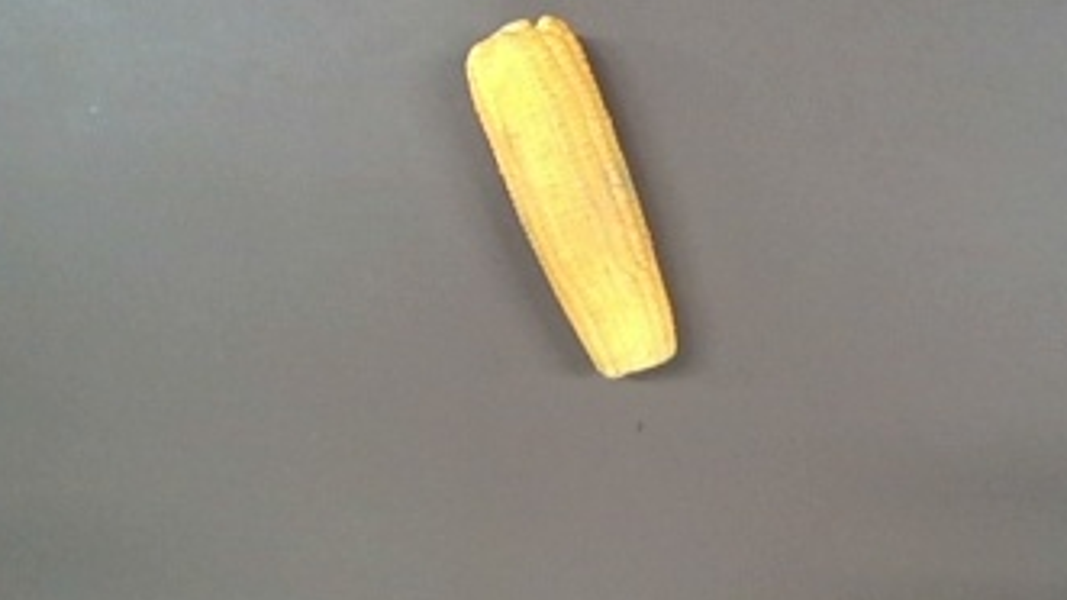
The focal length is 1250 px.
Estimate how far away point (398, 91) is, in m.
0.551
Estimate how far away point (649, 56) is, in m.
0.550
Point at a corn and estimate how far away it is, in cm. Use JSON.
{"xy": [543, 117], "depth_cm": 50.8}
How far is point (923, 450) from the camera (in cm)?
57.1
